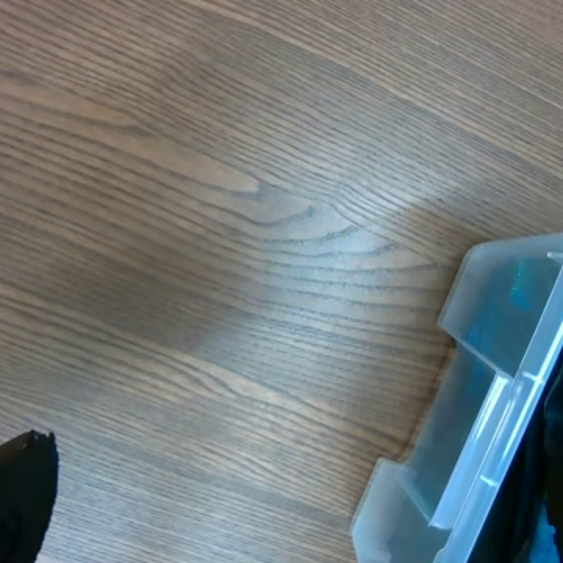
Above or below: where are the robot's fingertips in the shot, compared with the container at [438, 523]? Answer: above
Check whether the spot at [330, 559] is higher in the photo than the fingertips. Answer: no
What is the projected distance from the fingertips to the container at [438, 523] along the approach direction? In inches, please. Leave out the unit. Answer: 3.7
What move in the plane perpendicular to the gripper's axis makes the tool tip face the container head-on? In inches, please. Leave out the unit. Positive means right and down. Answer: [2.6, 5.3]
